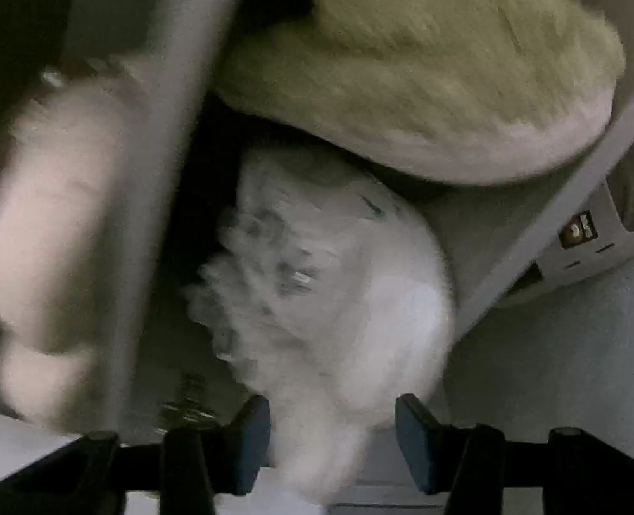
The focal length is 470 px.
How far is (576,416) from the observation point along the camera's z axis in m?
0.358

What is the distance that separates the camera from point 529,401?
1.362ft

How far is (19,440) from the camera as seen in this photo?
28.9 cm

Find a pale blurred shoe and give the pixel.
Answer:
[49, 231]

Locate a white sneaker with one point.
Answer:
(341, 306)

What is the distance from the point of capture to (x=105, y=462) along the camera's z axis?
3.03 inches
